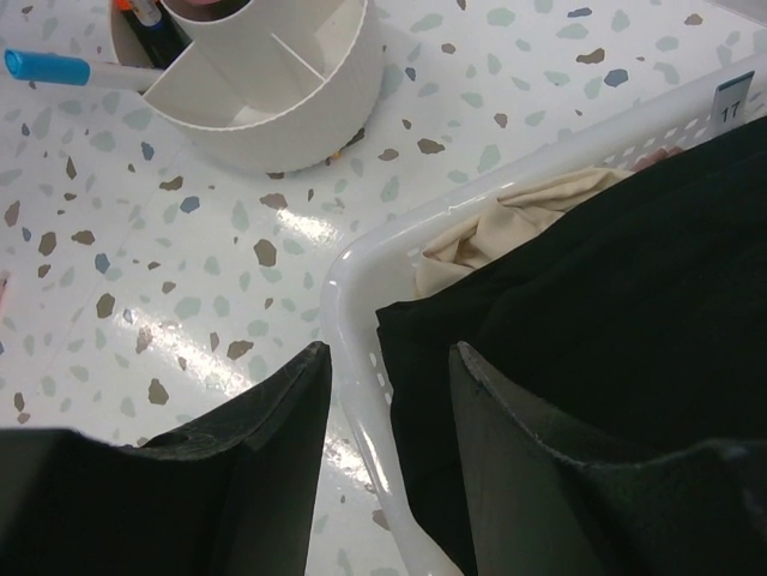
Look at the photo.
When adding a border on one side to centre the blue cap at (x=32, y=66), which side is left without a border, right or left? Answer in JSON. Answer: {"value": "right"}
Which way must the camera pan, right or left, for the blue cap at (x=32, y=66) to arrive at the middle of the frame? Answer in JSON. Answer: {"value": "left"}
